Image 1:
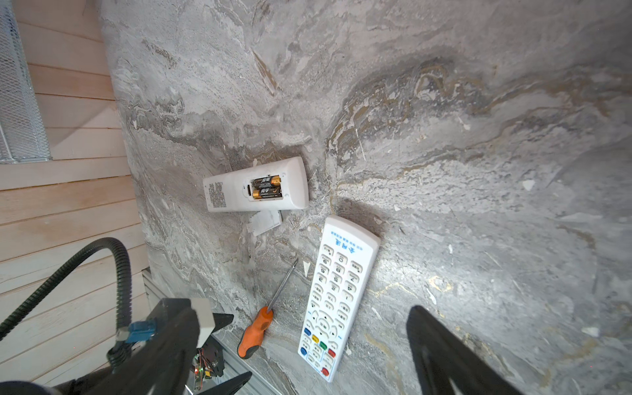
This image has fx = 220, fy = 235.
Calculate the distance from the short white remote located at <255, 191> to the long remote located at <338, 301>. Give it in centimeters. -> About 13.7 centimetres.
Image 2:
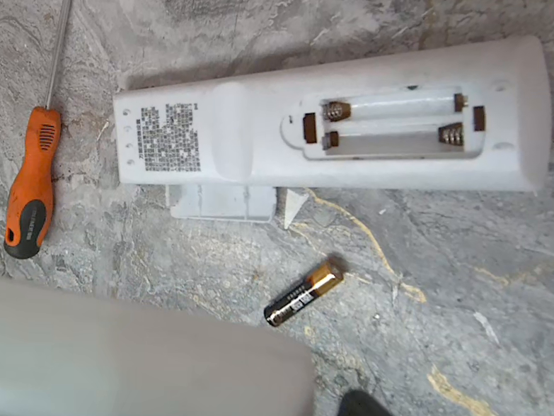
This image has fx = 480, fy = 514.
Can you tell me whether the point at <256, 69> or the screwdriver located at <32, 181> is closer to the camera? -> The point at <256, 69> is closest.
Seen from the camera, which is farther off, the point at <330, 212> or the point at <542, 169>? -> The point at <330, 212> sits farther back.
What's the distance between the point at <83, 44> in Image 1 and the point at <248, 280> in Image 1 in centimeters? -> Around 66.3 centimetres, point to point.
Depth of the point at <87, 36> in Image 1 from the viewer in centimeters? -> The depth is 52.9 centimetres.
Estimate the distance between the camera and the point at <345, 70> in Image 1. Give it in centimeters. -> I'd say 18.2 centimetres.
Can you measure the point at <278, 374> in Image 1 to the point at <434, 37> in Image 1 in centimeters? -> About 41.6 centimetres.
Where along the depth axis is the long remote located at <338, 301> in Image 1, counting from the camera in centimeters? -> It's roughly 20.8 centimetres from the lens.
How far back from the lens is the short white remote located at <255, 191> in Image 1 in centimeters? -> Looks like 25.1 centimetres.
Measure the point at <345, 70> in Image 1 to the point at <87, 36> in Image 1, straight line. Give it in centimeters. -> Straight line: 70.0 centimetres.
